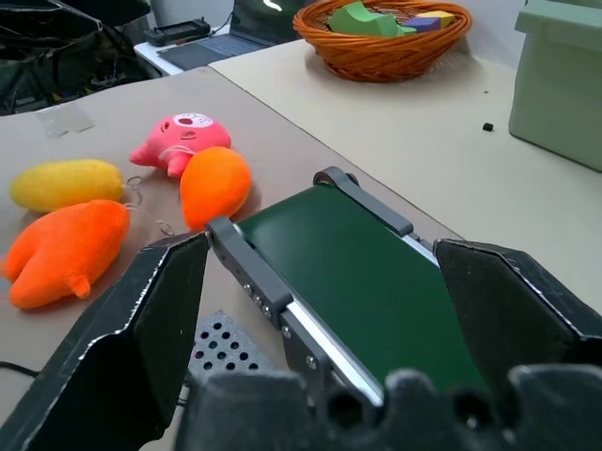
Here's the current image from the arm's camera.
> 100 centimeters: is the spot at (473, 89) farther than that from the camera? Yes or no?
no
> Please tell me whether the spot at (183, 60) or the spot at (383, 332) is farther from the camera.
the spot at (183, 60)
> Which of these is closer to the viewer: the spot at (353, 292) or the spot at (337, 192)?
the spot at (353, 292)
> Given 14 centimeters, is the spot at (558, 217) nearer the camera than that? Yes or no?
no
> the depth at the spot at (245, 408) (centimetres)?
5 centimeters
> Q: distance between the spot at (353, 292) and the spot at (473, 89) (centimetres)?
46 centimeters
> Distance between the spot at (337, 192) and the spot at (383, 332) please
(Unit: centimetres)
13 centimeters
